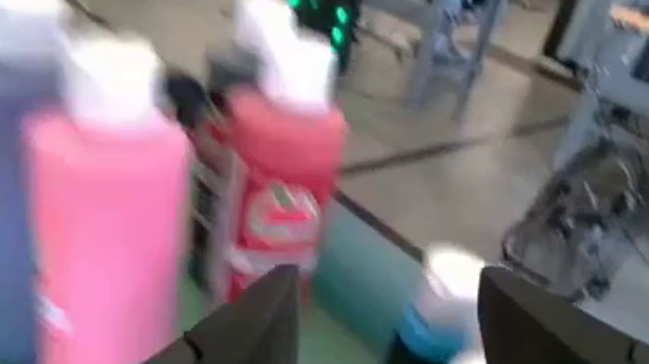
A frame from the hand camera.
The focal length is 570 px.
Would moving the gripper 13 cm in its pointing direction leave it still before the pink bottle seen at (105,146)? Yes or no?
no
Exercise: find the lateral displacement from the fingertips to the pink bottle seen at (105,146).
82 mm to the left or so.
